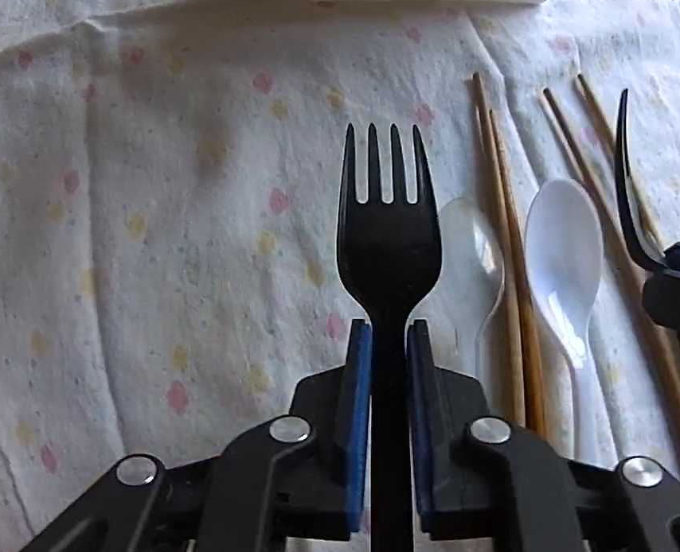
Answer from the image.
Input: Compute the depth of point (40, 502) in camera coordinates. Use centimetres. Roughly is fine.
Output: I'd estimate 14 centimetres.
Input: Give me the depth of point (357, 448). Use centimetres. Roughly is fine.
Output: I'd estimate 8 centimetres.
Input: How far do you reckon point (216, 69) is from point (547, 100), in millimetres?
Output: ~145 millimetres
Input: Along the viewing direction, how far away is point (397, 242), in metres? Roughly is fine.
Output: Somewhere near 0.12 metres.
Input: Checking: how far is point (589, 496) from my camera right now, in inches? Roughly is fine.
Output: Approximately 3 inches.
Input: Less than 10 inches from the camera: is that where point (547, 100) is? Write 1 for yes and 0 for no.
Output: 1
